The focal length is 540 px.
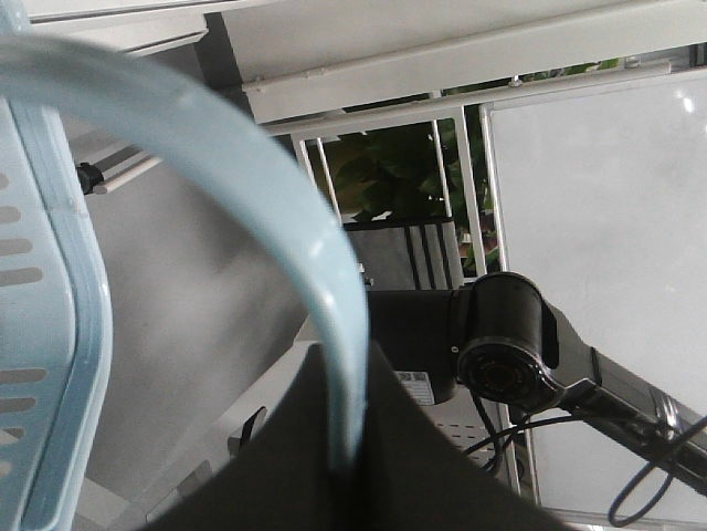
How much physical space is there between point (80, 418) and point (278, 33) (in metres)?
1.290

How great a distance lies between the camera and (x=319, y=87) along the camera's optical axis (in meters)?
1.425

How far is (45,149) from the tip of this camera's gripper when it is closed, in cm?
19.0

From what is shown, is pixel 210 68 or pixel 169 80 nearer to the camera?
pixel 169 80

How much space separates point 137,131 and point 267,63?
4.771 ft

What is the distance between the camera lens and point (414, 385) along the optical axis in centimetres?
43.2

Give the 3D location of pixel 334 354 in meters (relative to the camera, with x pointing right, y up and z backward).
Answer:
(-0.001, -0.016, -0.078)

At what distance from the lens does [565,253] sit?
1.130 m

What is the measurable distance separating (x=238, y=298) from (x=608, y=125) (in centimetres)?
109.2

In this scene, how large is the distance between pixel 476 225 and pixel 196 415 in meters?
0.876

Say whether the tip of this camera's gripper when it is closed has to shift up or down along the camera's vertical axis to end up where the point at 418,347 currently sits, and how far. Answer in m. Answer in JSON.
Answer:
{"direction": "down", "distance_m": 0.053}

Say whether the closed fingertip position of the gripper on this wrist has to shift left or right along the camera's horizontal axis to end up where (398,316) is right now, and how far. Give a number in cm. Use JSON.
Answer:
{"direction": "right", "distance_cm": 4.6}

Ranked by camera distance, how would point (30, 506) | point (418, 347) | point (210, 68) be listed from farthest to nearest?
point (210, 68) → point (418, 347) → point (30, 506)

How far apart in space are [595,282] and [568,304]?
3.11 inches

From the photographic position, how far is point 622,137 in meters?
1.005

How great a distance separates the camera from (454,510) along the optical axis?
0.061 metres

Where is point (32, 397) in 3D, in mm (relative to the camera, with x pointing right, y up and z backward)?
(-157, -80, -281)

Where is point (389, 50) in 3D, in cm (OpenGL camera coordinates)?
(12.1, 47.0, -134.7)

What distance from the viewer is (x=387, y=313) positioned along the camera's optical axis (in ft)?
1.452

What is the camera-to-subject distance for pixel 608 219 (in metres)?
1.075

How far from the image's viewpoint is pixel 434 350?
0.417 metres

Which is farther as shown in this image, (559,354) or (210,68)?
(210,68)

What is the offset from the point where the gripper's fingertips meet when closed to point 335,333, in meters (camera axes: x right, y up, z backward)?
(-0.001, 0.017, 0.041)

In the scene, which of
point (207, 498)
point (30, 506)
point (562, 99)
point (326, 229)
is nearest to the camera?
point (207, 498)

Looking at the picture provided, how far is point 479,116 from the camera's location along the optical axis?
3.495 feet

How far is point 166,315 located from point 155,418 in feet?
0.793

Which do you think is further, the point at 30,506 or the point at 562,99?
the point at 562,99
